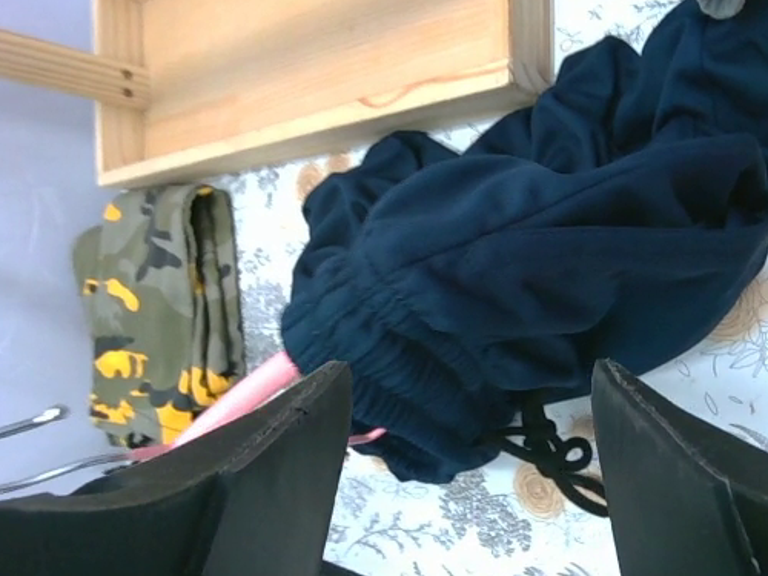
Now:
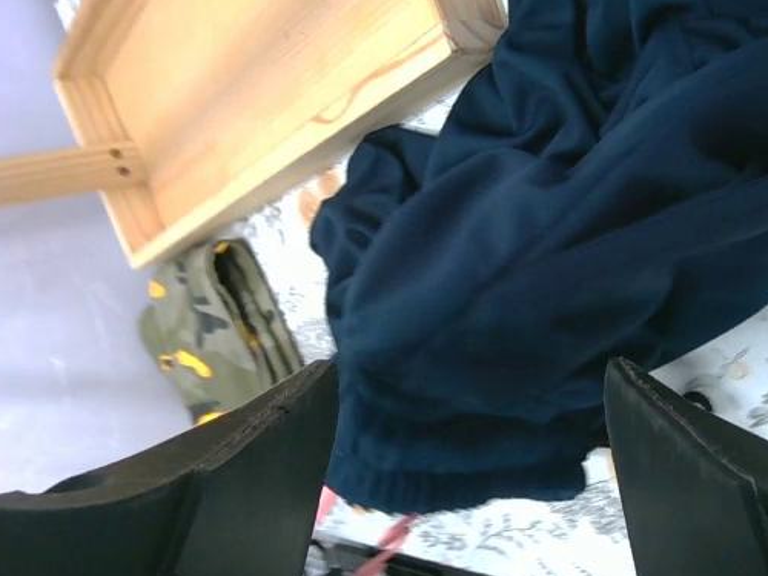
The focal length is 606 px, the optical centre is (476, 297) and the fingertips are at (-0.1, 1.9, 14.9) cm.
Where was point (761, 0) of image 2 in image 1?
[754, 127]
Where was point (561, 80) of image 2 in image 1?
[588, 134]
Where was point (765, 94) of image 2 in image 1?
[732, 164]
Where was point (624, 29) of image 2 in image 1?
[647, 117]
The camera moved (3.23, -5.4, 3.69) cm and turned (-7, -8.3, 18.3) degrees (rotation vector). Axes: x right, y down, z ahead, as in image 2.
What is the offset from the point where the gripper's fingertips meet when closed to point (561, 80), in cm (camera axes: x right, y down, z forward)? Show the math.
Match in image 1: (588, 134)
Lens distortion: small
Without the rotation = (588, 134) rotated by (7, 8.3, -18.3) degrees = (613, 2)
Shift in y = 2 - 80 = -78 px
Pixels from centre = 2 - 297 = -295 px
Depth = (focal length × move down - pixels from centre × move ahead) / shift = (606 × (-5.4) - (-295) × 3.69) / (-78) = (-3272.4 - (-1088.55)) / (-78) = -2183.85 / (-78) = 28.0 cm
Right of the camera = (x - centre x) × depth / focal length = (561 - 476) × 28.0 / 606 = 3.9 cm
Down from the camera = (y - centre y) × depth / focal length = (80 - 297) × 28.0 / 606 = -10.0 cm
Offset = (right, down, depth) - fingertips = (3.9, -10.0, 28.0) - (-0.1, 1.9, 14.9) = (4.0, -11.9, 13.1) cm
Between the fingers? no
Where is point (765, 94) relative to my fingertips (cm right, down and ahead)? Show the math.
Match in image 1: (732, 164)
Lens distortion: small
Without the rotation = (732, 164) rotated by (7, 8.3, -18.3) degrees = (780, -27)
Shift in y = -27 - 94 = -121 px
Pixels from centre = -27 - 297 = -324 px
Depth = (focal length × move down - pixels from centre × move ahead) / shift = (606 × (-5.4) - (-324) × 3.69) / (-121) = (-3272.4 - (-1195.56)) / (-121) = -2076.84 / (-121) = 17.2 cm
Right of the camera ≈ 8.3 cm
Down from the camera ≈ -5.8 cm
Offset = (right, down, depth) - fingertips = (8.3, -5.8, 17.2) - (-0.1, 1.9, 14.9) = (8.4, -7.7, 2.3) cm
Between the fingers? no
